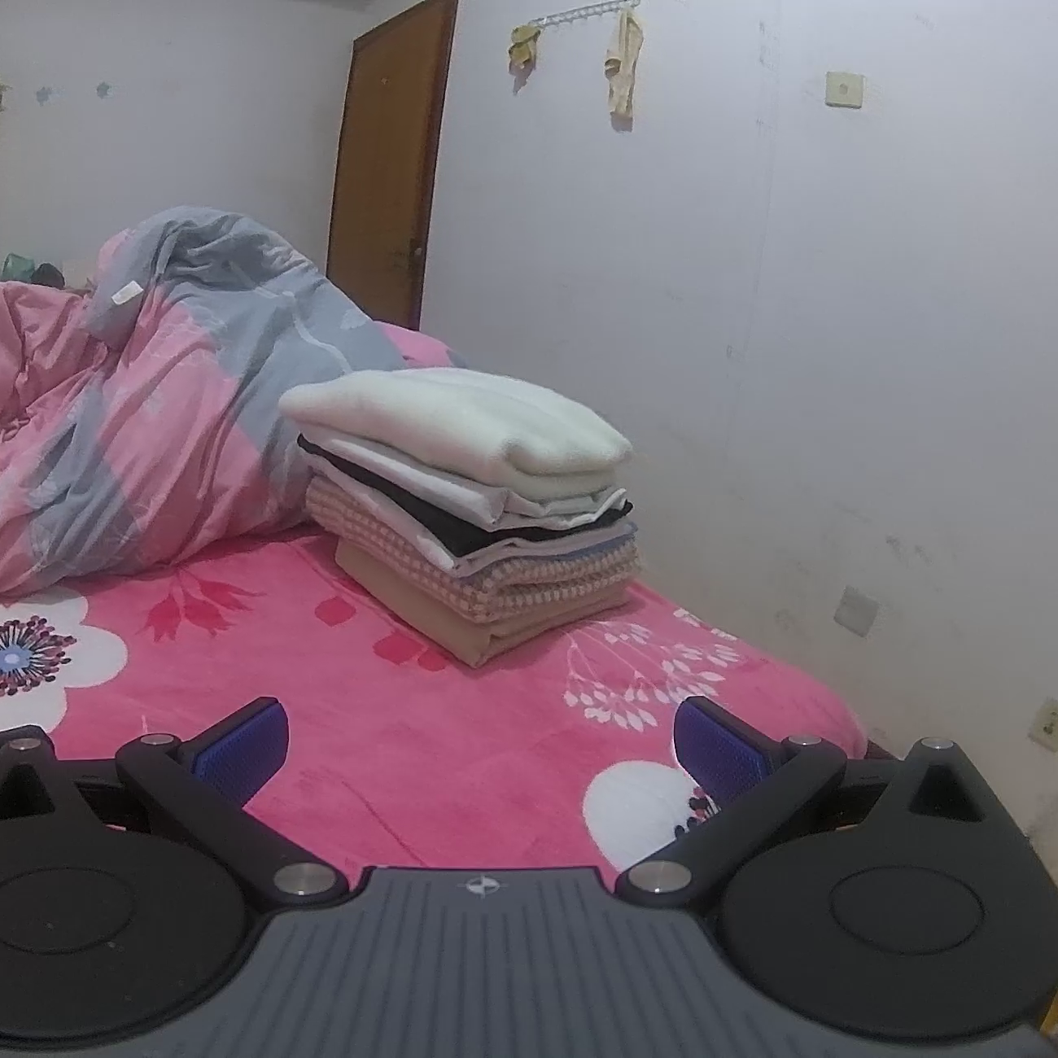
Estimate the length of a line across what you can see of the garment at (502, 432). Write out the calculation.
Physical size ≈ 28.1 cm
Endpoints: (333, 380), (614, 467)
Size in pixels = √((614 − 333)² + (467 − 380)²) = 294 px
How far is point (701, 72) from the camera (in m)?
1.023
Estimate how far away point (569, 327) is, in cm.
157.4
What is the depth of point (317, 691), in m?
0.477
